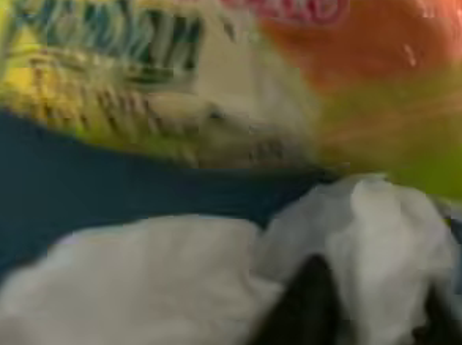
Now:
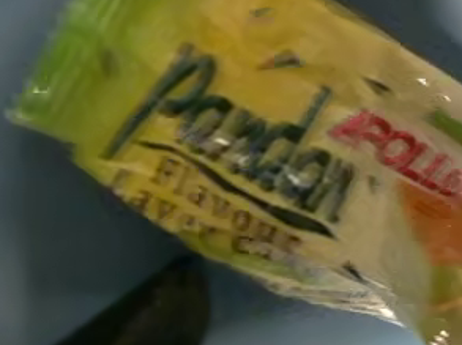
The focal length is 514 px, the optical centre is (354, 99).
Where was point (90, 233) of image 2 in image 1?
[20, 162]
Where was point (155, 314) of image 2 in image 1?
on the gripper
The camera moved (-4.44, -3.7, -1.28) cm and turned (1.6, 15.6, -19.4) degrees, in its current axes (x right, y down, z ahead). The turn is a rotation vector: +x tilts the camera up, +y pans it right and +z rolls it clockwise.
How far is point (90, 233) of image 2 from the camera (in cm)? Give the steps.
Match in image 1: (20, 162)
Lens distortion: small
Without the rotation = (20, 162) rotated by (-1.6, -15.6, 19.4) degrees = (-233, 22)
Disparity in x = -233 - 90 = -323 px
Pixels from centre = -233 - 354 = -587 px
Depth = (focal length * move right - pixels from centre * move ahead) / disparity = (514 * (-4.44) - (-587) * (-1.28)) / (-323) = (-2282.16 - 751.36) / (-323) = -3033.52 / (-323) = 9.4 cm
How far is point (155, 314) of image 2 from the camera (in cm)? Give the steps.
Match in image 1: it moves with the camera, so can't triangulate
Estimated depth ≈ 7.2 cm
